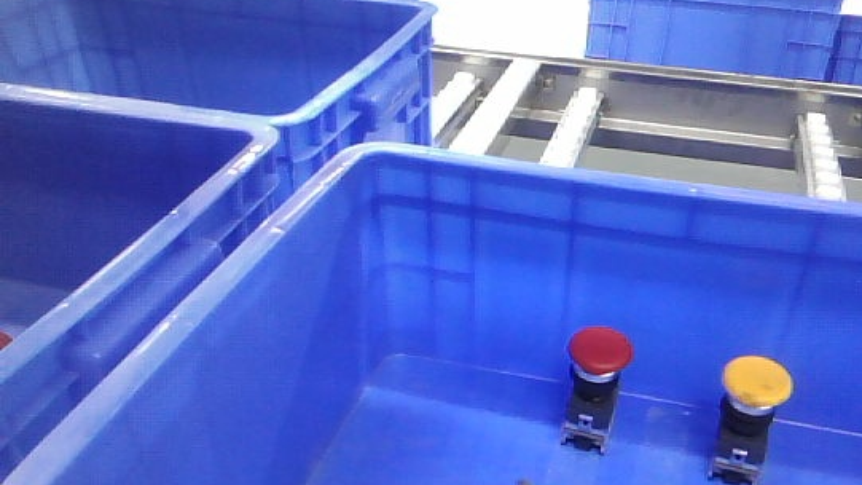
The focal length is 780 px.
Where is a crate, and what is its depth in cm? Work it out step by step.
Location: (752, 31)
Edge pixels: (589, 15), (834, 37)
Size in the image = √((834 − 589)² + (37 − 15)²) = 246 px
Real size ≈ 34.4 cm
Depth = focal length × real size ÷ size in the image = 780 × 34.4 ÷ 246 = 109.1 cm
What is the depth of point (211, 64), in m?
0.772
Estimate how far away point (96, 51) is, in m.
0.795
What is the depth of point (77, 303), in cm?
33.8
